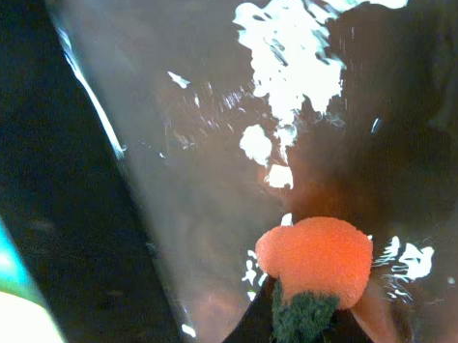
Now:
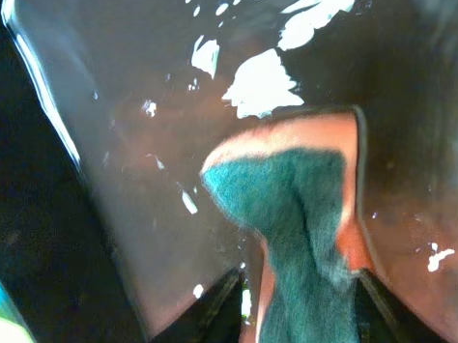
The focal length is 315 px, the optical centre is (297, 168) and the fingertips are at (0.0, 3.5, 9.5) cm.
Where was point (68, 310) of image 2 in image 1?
[100, 306]
